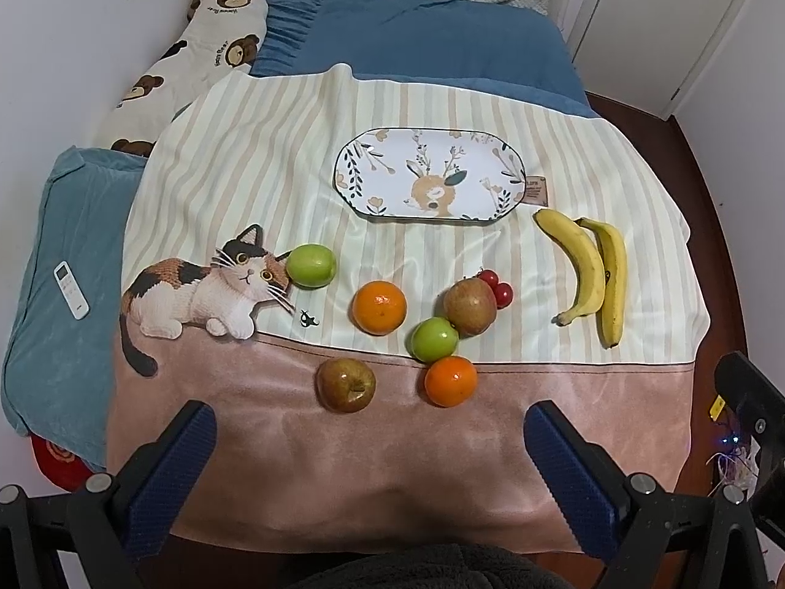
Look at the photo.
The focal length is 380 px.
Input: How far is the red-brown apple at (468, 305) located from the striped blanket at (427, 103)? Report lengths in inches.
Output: The distance is about 13.8 inches.
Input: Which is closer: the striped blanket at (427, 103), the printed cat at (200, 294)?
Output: It looks like the printed cat is nearer.
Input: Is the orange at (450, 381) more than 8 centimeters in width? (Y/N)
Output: N
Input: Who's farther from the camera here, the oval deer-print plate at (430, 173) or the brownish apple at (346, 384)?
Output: The oval deer-print plate is the farther one.
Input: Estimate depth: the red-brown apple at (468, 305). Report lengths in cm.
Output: It's roughly 40.8 centimeters from the lens.
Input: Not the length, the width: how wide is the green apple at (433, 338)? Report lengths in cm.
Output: The green apple at (433, 338): about 5.9 centimeters.
